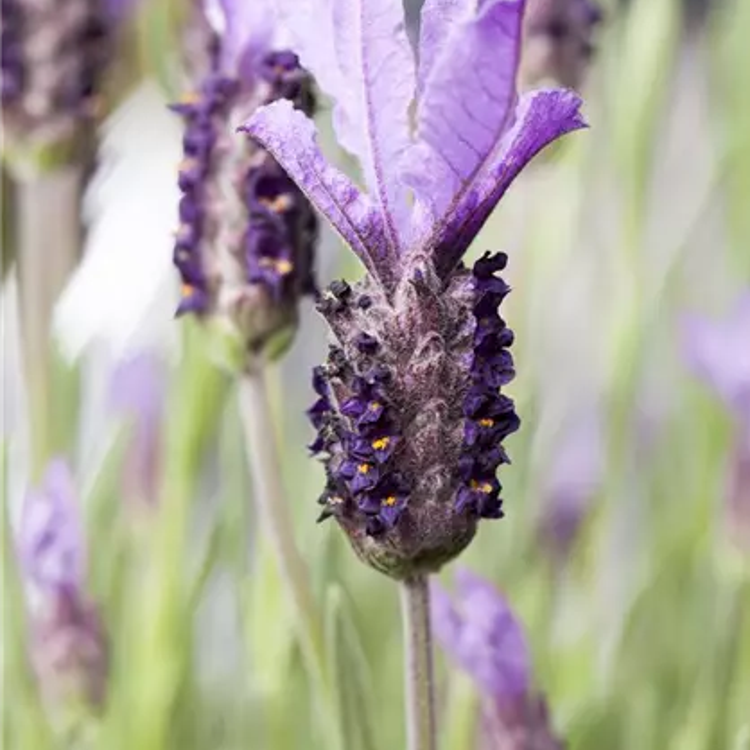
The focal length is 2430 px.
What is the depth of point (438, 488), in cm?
19.2
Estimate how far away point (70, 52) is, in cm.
25.4
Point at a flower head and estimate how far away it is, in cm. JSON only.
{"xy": [413, 235], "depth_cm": 19.0}
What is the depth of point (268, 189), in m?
0.220
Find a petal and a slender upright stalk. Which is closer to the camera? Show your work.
Petal: at (372, 69), depth ≈ 18.6 cm
Slender upright stalk: at (279, 519), depth ≈ 23.2 cm
Compare the depths: 18.6 < 23.2
Answer: petal
